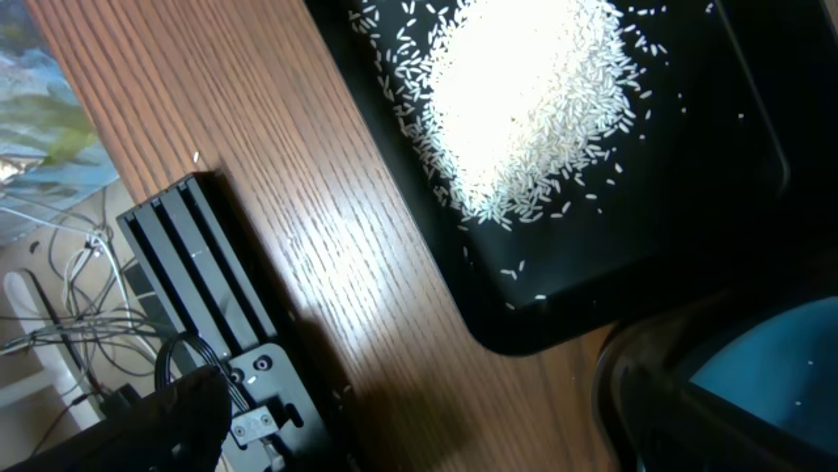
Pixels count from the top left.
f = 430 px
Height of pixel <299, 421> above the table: 2.7 centimetres
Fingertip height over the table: 15.0 centimetres
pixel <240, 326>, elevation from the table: 2.2 centimetres
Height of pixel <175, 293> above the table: 1.9 centimetres
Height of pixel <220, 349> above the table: 2.4 centimetres
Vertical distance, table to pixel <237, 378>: 3.1 centimetres
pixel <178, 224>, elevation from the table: 1.9 centimetres
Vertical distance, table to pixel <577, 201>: 0.0 centimetres
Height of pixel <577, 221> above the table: 0.0 centimetres
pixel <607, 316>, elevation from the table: 3.1 centimetres
